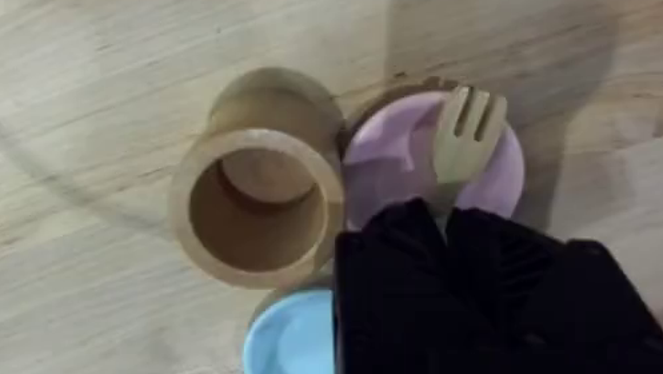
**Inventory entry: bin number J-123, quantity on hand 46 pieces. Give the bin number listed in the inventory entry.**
The bin number is J-123.

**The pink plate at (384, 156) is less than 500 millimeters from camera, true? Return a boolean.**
true

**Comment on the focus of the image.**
Slightly blurry and soft

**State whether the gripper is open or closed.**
The gripper appears closed, or nearly so, around the fork's handle.

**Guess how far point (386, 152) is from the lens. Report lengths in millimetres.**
201 millimeters

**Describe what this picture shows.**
A black gripper is near a wooden fork over a pinkish-purple plate, beside a brown cylindrical cup and a light-blue round item on a wooden surface.

